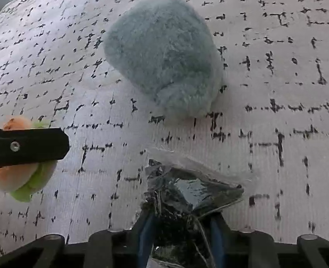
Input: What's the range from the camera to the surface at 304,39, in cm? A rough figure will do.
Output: 22
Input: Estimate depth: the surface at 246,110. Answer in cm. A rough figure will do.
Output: 21
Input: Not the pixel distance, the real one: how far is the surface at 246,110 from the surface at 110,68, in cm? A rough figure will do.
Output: 15
